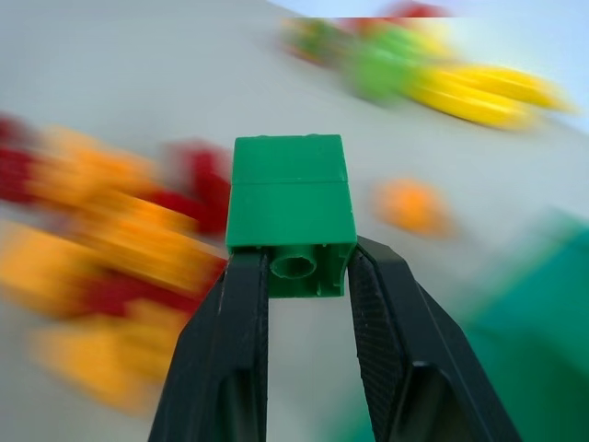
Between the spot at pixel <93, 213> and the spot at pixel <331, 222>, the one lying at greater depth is the spot at pixel <93, 213>.
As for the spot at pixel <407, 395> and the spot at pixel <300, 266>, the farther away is the spot at pixel <300, 266>.
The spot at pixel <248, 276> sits 3.0 in from the camera.
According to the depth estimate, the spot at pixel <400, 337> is 2.4 in from the camera.
